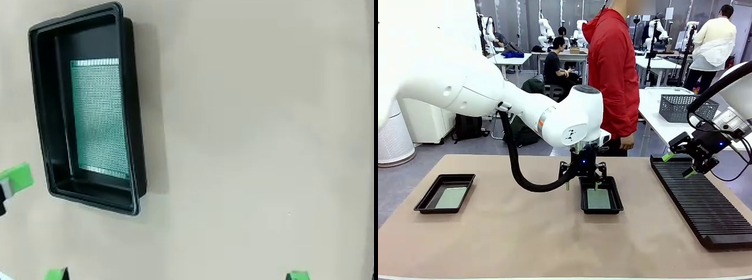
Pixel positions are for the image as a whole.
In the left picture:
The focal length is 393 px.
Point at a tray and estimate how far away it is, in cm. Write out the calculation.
Pixel: (45, 105)
Opposite edges: (78, 11), (96, 208)
Size in the image = sqrt((96 - 78)^2 + (208 - 11)^2) = 198 px
Physical size: about 19.2 cm
Depth = focal length * physical size / size in the image = 393 * 19.2 / 198 = 38.1 cm
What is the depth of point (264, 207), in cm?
30.6
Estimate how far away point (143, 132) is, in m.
0.364
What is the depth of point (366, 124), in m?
0.240
